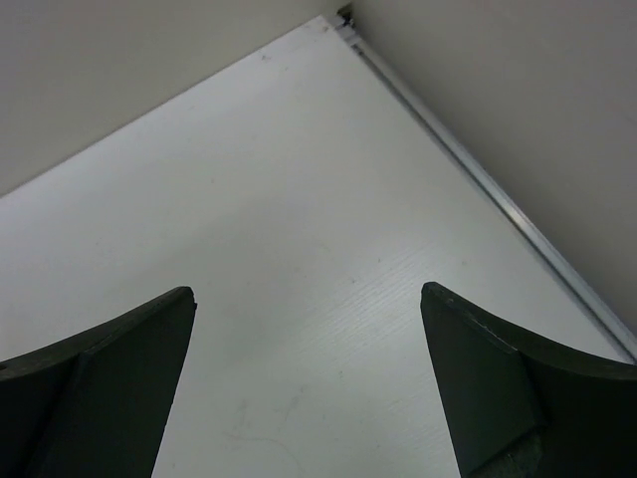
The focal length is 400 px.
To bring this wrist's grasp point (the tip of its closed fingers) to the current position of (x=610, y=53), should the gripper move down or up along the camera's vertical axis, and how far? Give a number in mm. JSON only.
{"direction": "up", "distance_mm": 150}

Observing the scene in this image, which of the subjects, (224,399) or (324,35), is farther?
(324,35)

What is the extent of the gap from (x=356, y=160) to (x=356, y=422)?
300mm

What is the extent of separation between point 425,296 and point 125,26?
50.7cm

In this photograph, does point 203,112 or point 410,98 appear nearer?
point 410,98

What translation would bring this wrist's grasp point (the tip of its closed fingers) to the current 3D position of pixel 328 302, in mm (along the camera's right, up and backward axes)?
(14, -48, -289)

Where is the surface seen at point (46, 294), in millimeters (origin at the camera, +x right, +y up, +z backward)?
(-350, -67, -497)

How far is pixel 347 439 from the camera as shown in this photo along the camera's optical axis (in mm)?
387

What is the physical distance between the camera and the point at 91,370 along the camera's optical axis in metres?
0.08

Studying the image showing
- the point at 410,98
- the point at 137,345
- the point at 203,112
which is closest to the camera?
the point at 137,345

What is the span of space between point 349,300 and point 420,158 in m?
0.20

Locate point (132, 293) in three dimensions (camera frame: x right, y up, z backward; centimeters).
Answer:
(-23.0, -6.3, -47.9)

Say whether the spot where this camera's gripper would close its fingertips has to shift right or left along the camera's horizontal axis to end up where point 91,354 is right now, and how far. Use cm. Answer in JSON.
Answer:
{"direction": "left", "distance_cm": 4.5}

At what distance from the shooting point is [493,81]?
39.5cm

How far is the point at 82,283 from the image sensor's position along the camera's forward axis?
1.621 ft

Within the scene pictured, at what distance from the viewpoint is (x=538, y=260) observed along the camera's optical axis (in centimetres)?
42.0

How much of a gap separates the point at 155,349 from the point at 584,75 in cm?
34.8

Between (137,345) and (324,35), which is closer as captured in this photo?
(137,345)

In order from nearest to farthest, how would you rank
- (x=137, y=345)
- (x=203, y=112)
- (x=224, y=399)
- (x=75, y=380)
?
(x=75, y=380) < (x=137, y=345) < (x=224, y=399) < (x=203, y=112)

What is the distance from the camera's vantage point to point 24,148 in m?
0.53

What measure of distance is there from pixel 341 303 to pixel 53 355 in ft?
1.19

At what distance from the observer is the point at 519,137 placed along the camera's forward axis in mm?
407

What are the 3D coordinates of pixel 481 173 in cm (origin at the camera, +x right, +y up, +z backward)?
(19.2, 8.2, -46.9)

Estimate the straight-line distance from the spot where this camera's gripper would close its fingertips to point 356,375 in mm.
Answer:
287

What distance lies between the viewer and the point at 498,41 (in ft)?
1.18

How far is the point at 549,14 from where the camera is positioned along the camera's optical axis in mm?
296

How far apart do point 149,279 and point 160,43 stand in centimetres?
30.5
